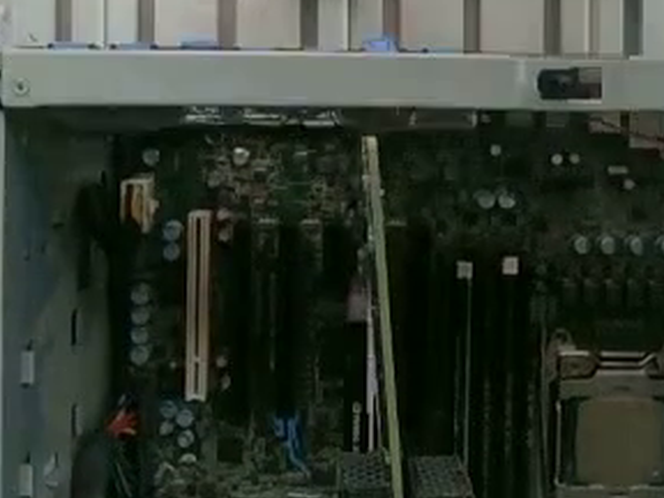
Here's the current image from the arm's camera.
Prompt: 57 cm — is pixel (303, 459) closer than that to the camera?
Response: Yes.

Prompt: Please tell me the depth of pixel (390, 146) as seen from the camera.
Response: 42.5 cm.

Prompt: Work out how far pixel (533, 280) is from pixel (114, 427).
Response: 19.9 cm.

Prompt: Please tell me the depth of pixel (533, 280) as seen from the camera.
Response: 43.2 cm.

Prompt: Tell me how far into the scene pixel (420, 238) sits, measured from the camera.
Response: 42.8 cm.

Prompt: what depth is pixel (621, 49) at
Response: 44.0 cm.

Prompt: What is the distance between pixel (49, 453) and pixel (420, 238), measured point to point?
Response: 18.5 cm.

